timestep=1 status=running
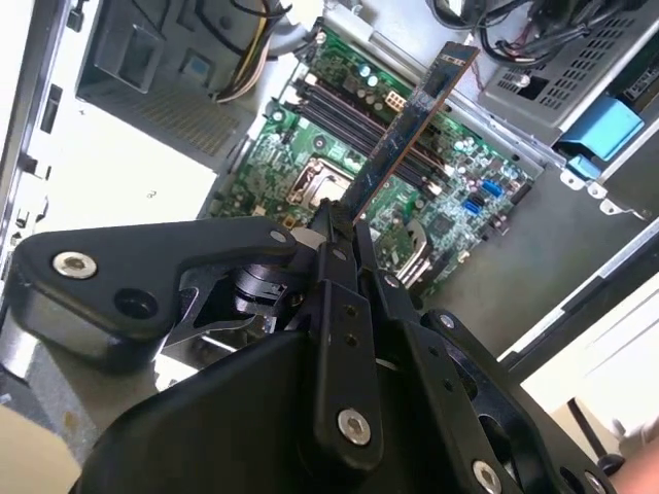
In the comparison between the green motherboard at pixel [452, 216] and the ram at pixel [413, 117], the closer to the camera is the ram.
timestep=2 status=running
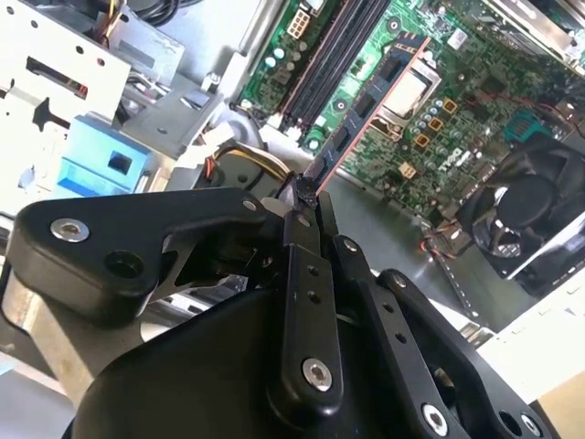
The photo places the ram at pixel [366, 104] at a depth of 15.4 centimeters.
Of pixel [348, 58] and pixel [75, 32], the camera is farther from pixel [348, 58].
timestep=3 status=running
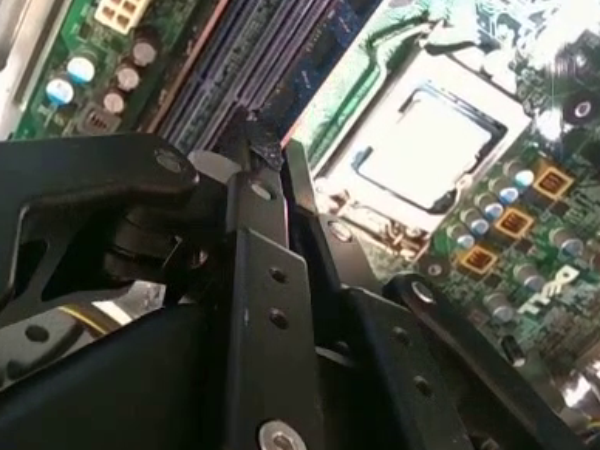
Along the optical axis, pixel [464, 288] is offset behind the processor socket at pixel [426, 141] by 4.2 centimeters.
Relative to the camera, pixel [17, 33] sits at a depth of 18.4 centimeters.
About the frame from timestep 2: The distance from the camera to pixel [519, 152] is 29.2 centimeters.
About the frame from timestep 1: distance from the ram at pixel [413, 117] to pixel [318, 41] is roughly 21.7 centimeters
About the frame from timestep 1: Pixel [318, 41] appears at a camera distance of 32.7 centimeters.
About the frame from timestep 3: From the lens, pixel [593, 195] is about 22.6 centimeters away.
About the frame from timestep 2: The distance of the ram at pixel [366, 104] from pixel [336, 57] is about 16.7 centimeters.
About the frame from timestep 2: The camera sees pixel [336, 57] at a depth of 29.8 centimeters.
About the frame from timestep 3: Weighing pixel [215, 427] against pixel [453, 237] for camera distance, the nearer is pixel [215, 427].
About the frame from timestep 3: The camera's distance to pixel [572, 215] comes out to 22.9 centimeters.
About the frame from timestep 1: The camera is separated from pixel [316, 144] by 36.9 centimeters.
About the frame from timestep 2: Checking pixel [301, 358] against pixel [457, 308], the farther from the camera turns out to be pixel [457, 308].
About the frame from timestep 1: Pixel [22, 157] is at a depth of 21.8 centimeters.
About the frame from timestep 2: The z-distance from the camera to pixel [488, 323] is 26.4 centimeters.
